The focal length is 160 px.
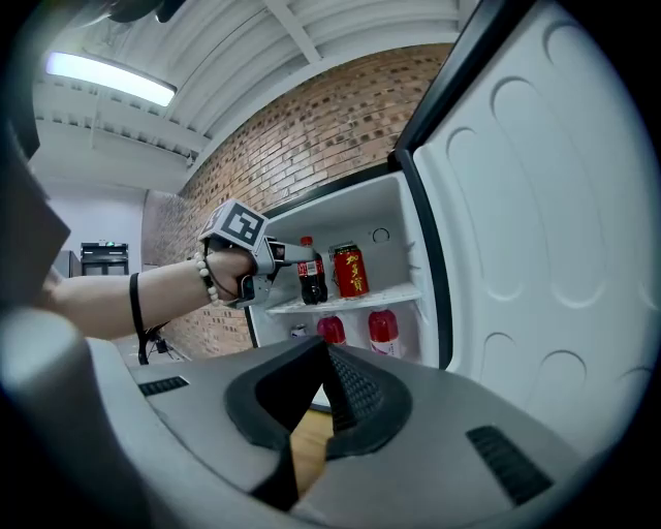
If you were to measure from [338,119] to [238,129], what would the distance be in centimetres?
95.4

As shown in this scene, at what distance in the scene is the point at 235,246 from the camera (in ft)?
0.664

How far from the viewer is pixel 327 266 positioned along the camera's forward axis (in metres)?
0.481

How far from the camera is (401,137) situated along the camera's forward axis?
15.0 centimetres

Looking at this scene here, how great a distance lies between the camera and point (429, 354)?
21.9cm

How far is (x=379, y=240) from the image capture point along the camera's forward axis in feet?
1.364

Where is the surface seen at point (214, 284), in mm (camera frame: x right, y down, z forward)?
(-154, 30, 176)

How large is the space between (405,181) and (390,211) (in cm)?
14.1

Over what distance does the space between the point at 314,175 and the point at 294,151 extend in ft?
0.742

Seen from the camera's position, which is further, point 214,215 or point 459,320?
point 214,215

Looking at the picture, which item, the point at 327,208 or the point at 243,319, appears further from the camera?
the point at 243,319

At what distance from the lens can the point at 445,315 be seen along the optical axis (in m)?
0.146

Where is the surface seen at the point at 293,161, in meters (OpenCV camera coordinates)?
(-0.204, -0.548, 0.756)

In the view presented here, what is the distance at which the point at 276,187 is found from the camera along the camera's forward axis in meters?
0.804

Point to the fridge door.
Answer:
[537, 237]

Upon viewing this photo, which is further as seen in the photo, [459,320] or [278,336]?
[278,336]

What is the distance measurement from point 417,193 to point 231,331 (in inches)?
52.45

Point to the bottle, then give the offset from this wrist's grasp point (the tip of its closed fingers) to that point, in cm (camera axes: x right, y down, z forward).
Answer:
(310, 273), offset (-3.9, -2.8, 23.6)

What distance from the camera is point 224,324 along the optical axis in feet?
3.417
